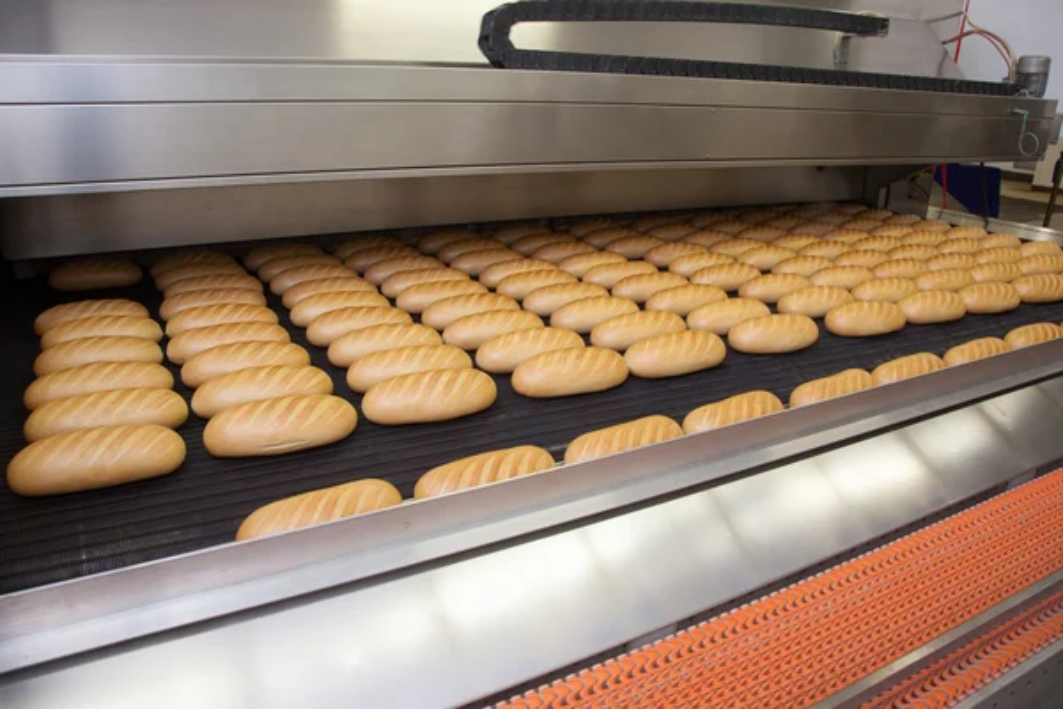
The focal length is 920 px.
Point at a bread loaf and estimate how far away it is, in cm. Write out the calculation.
Position in the image: (107, 412)
Opposite edges: (27, 420), (183, 403)
Size in pixels = sqrt((183 - 27)^2 + (420 - 403)^2) = 157 px
Actual size: about 23.5 cm
Depth = focal length * actual size / size in pixels = 920 * 23.5 / 157 = 137.7 cm
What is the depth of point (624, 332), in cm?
177.2
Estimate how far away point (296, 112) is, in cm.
133.0
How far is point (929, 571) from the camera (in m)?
1.298
